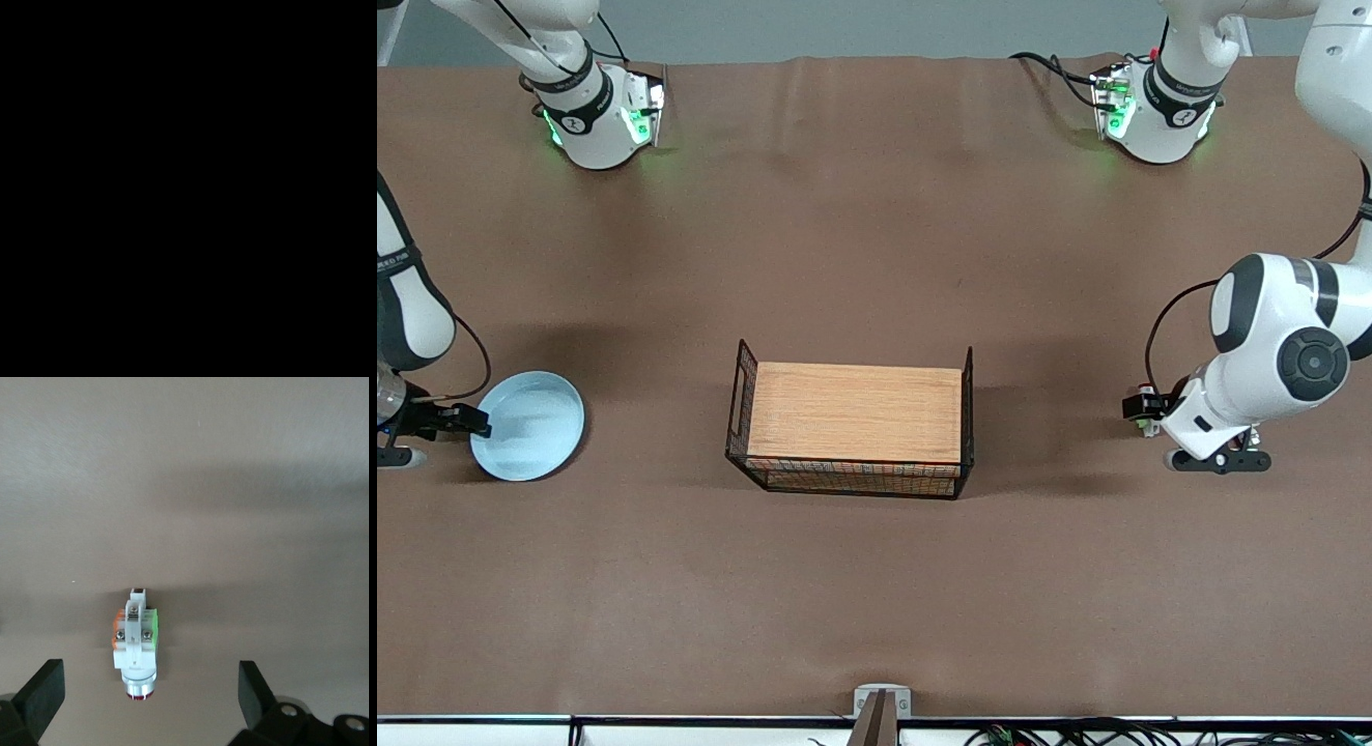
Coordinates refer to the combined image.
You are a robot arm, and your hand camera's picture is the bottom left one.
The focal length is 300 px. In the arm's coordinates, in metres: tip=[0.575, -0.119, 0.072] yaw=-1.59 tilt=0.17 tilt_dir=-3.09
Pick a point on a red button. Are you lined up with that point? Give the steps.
Red button: pixel (136, 643)
Where the gripper would land: (154, 635)
Error right in the image ≈ -0.012 m
Error up in the image ≈ -0.003 m
Image right, in the arm's axes = (cos(yaw), sin(yaw)) = (cos(-1.59), sin(-1.59)) = (-0.019, -1.000)
Image up, in the arm's axes = (-sin(yaw), cos(yaw)) = (1.000, -0.019)
Move = error right * image right + error up * image up = -0.012 * (-0.019, -1.000) + (-0.003) * (1.000, -0.019) = (-0.003, 0.012) m
Target = tip + move = (0.575, -0.119) + (-0.003, 0.012) = (0.572, -0.107) m
Length of the move = sqrt((-0.003)^2 + 0.012^2) = 0.012 m
Lined up (within 0.02 m)? 0.012 < 0.02, so yes
